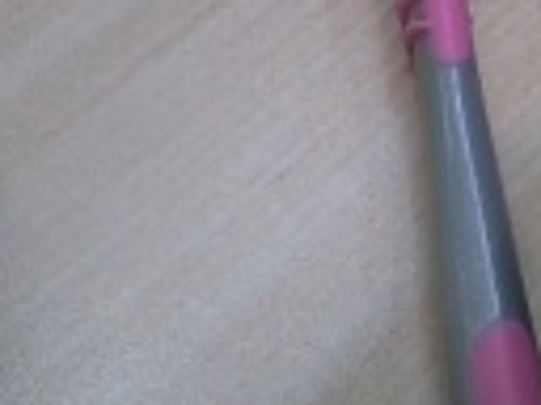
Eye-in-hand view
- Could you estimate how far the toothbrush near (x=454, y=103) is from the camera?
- 0.112 metres.
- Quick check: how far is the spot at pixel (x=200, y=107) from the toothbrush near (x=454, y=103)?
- 0.031 metres.
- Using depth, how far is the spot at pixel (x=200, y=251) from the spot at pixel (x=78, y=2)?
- 0.039 metres.
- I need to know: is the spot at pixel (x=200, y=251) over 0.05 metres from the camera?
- Yes.
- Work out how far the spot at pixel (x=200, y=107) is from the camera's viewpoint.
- 0.117 metres.
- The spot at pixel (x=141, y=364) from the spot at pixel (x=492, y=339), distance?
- 0.038 metres.
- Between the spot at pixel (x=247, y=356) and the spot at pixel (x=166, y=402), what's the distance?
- 0.010 metres.
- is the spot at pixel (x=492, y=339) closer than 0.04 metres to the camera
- No.
